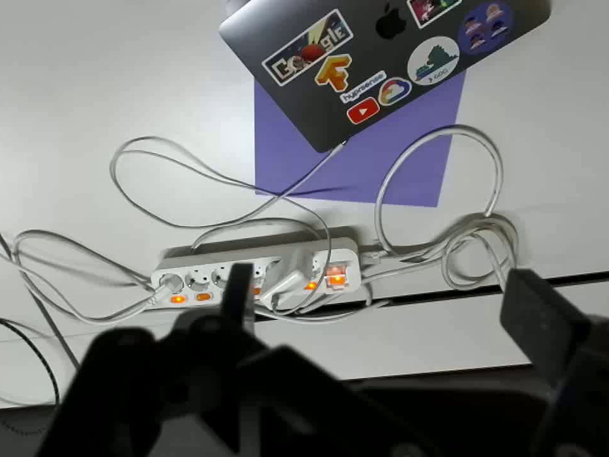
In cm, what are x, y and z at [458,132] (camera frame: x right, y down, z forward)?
(19.5, -12.1, 59.6)

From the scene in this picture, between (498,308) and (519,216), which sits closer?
(519,216)

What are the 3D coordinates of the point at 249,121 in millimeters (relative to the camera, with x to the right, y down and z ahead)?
(-73, -141, 614)

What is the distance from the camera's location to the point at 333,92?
54.7 centimetres

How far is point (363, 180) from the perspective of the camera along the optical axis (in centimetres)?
64.4

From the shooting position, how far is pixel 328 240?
2.186 ft

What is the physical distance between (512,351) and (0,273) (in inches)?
34.09

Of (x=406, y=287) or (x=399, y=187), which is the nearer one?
(x=399, y=187)

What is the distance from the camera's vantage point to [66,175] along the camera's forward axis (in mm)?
670

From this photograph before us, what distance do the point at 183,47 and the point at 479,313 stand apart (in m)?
0.59

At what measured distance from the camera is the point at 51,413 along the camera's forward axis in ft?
3.10

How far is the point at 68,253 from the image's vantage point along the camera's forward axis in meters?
0.74

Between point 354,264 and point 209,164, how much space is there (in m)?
0.25

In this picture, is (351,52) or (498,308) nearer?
(351,52)

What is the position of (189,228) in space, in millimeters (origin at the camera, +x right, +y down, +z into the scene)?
(-174, 0, 702)

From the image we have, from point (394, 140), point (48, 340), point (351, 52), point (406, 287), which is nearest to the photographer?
point (351, 52)

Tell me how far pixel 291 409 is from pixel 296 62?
1.578 ft

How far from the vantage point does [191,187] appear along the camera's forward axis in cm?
66.8

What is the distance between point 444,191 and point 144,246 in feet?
1.50

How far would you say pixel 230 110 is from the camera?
1.997 feet

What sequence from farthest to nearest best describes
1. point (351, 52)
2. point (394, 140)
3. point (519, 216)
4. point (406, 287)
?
1. point (406, 287)
2. point (519, 216)
3. point (394, 140)
4. point (351, 52)

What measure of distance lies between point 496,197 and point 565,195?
92 millimetres

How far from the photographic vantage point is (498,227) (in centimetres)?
65.9
